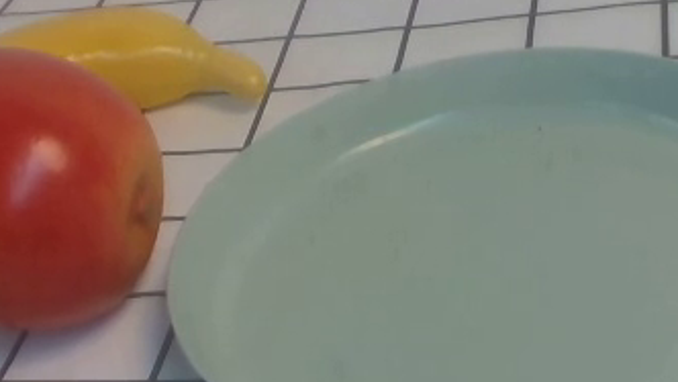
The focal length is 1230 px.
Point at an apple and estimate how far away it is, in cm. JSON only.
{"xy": [17, 168], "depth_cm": 32.8}
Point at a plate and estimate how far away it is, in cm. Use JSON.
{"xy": [517, 270], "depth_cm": 36.4}
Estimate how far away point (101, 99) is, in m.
0.358
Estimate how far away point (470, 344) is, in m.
0.344
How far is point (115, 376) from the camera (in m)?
0.367
